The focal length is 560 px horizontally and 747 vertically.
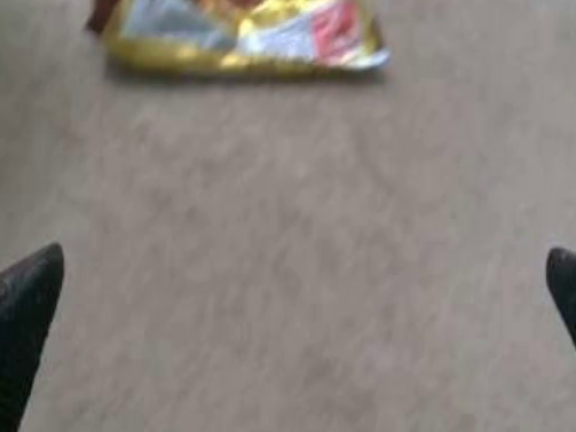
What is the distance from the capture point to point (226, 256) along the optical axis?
29.7 cm

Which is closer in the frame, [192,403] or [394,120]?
[192,403]

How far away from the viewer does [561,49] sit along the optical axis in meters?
0.51

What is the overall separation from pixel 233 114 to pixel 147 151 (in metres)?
0.06

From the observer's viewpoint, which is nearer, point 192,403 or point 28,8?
point 192,403

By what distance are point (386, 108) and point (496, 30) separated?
0.17 metres

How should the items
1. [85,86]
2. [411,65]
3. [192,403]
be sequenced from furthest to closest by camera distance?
1. [411,65]
2. [85,86]
3. [192,403]

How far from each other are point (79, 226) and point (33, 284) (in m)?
0.19

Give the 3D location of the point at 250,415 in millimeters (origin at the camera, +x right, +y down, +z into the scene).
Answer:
(-18, 68, 252)

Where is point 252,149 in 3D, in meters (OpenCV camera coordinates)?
(-0.022, -0.031, 0.346)

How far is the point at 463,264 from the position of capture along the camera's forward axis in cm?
33.8

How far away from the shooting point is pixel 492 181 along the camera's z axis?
0.39 metres

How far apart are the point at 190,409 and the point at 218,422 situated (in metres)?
0.01

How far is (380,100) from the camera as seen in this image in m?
0.40

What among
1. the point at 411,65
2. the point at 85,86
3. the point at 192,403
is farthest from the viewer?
the point at 411,65

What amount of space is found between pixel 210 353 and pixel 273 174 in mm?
104

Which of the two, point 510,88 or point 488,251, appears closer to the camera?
point 488,251

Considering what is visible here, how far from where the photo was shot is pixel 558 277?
123 mm

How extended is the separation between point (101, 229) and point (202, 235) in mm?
53

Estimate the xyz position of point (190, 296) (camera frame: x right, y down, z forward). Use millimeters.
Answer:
(-49, 30, 278)

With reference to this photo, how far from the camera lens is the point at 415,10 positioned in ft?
1.59

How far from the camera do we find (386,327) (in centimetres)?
29.9

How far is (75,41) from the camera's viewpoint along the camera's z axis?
0.36m
